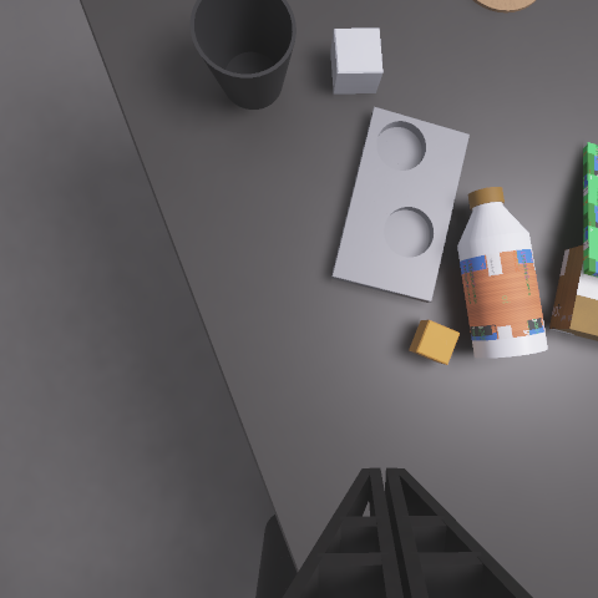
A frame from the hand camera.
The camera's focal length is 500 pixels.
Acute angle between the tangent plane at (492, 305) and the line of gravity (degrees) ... 51°
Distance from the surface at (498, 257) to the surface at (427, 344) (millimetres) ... 94 millimeters
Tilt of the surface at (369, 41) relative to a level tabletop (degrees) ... 0°
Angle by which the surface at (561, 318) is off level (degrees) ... 90°
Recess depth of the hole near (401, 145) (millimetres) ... 14 millimeters
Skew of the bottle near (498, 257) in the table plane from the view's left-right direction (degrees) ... 82°
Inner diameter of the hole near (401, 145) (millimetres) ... 46 millimeters
